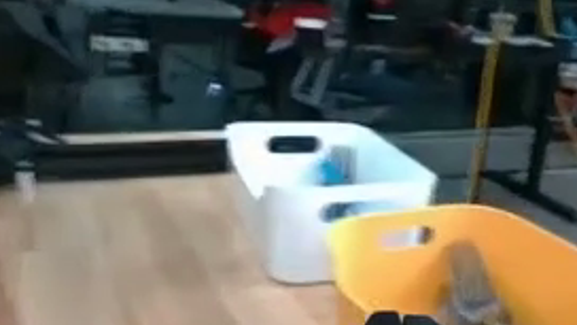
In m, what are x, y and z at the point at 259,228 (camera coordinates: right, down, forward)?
(-0.021, 0.054, 0.553)

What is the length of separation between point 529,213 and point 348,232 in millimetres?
3013

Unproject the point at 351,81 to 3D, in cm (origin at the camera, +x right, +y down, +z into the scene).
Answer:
(35.5, -43.4, 382.9)

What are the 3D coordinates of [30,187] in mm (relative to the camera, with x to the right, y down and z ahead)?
(-253, 27, 701)

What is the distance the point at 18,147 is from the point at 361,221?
43.2cm

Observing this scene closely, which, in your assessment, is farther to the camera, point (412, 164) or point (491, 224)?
point (412, 164)

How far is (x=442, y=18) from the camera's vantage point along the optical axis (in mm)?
2550

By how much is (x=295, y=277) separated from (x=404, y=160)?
0.491ft

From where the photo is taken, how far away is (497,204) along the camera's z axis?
332.3 centimetres

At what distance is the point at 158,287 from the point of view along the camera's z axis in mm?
515

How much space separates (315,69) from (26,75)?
331.0 centimetres

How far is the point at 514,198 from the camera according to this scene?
3446 mm

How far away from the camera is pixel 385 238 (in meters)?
0.47

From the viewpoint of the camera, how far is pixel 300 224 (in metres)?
0.51

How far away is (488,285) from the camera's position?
468mm

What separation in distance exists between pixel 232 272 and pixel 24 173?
27.4 cm

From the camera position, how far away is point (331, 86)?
3.81 meters

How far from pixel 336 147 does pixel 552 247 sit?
0.30 m

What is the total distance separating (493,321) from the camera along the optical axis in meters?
0.43
